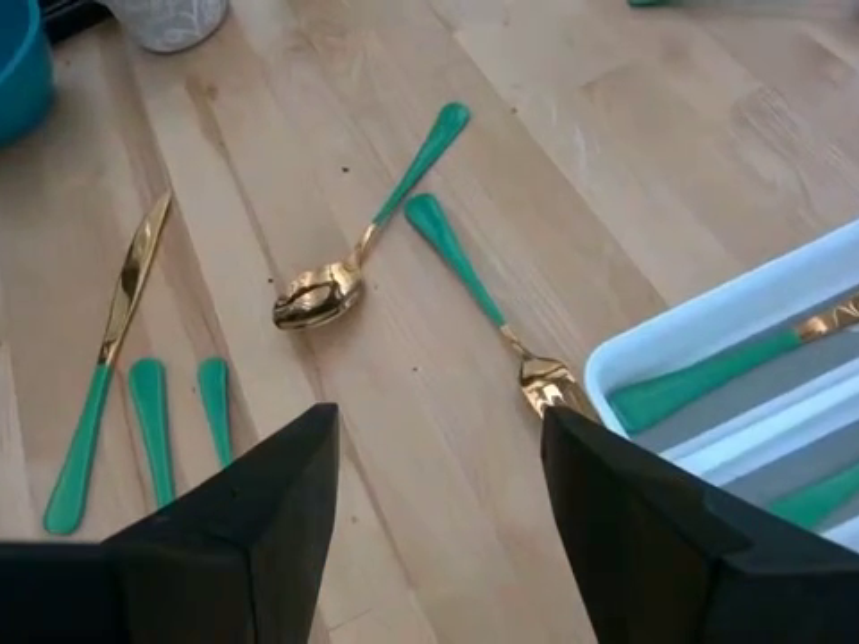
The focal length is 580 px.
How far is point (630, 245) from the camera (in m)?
0.335
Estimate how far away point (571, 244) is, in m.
0.343
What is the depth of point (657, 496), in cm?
7.1
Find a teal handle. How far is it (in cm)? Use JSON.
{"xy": [451, 122], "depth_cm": 39.9}
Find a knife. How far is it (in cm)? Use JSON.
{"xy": [70, 491], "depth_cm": 33.4}
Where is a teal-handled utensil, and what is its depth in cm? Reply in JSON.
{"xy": [213, 367], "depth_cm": 35.0}
